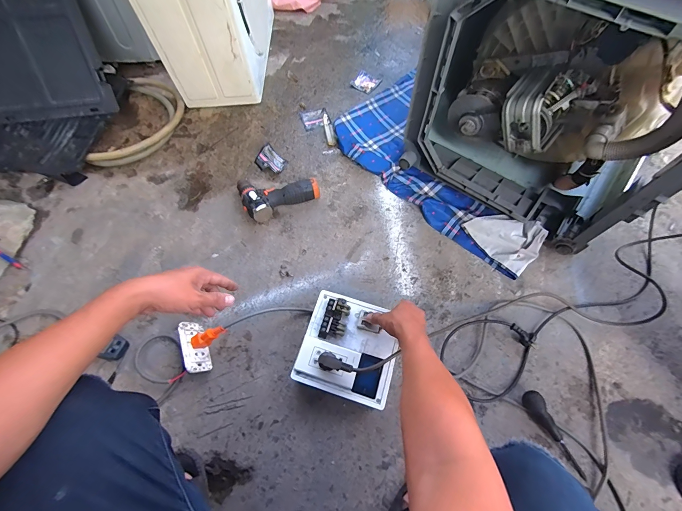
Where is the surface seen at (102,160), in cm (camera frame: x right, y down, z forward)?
(-72.7, -28.8, 92.1)

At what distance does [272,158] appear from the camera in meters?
0.90

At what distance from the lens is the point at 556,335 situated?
2.234 feet

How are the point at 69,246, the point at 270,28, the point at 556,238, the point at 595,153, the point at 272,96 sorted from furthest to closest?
the point at 270,28 > the point at 272,96 > the point at 69,246 > the point at 556,238 > the point at 595,153

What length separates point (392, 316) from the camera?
1.720 ft

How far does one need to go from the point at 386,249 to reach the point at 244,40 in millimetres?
739

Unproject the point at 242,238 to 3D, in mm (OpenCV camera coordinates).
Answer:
(-261, -44, 801)

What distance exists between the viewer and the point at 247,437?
60.8 centimetres

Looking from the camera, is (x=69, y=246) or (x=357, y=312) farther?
(x=69, y=246)

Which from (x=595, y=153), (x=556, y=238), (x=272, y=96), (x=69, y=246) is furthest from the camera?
(x=272, y=96)

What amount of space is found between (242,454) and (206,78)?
1036 mm

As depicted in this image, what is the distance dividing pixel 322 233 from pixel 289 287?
6.65 inches

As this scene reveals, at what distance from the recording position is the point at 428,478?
10.53 inches

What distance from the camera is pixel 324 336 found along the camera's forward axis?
62.0cm

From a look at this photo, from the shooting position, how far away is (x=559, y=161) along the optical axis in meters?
0.84

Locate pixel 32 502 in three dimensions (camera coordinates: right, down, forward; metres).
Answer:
(-0.281, 0.225, 0.275)

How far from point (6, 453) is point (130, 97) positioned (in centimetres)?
114.6

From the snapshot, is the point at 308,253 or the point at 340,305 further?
the point at 308,253

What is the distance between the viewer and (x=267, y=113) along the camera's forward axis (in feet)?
3.33

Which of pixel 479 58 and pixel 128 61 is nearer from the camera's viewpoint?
pixel 479 58

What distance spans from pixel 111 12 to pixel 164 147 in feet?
1.78

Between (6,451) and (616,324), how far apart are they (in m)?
1.02

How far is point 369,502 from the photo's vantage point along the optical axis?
55.9 cm
